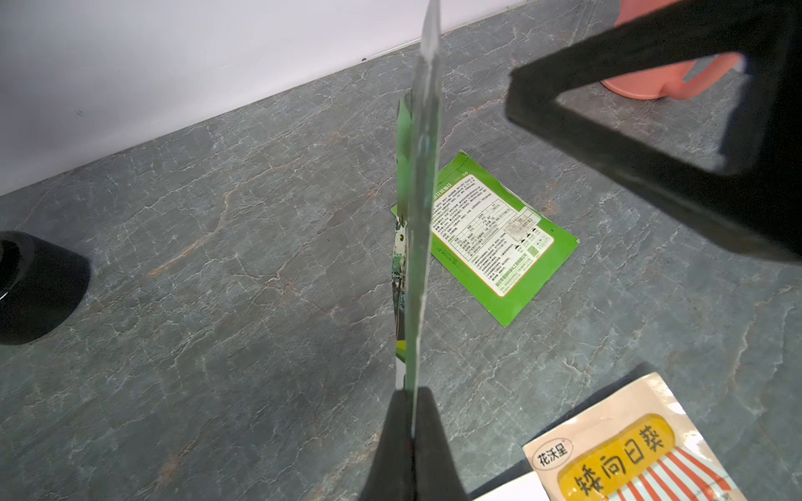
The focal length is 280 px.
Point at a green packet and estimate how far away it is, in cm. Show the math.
Pixel: (497, 244)
Edge pixels: (452, 273), (518, 198)
Size in pixels = sqrt((518 - 452)^2 + (273 - 198)^2) = 100 px
Real size: about 10.2 cm
Distance from the camera = focal length * real size / size in pixels = 280 * 10.2 / 100 = 28.6 cm
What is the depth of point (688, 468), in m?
0.19
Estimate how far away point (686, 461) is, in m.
0.19
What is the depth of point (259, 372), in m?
0.24
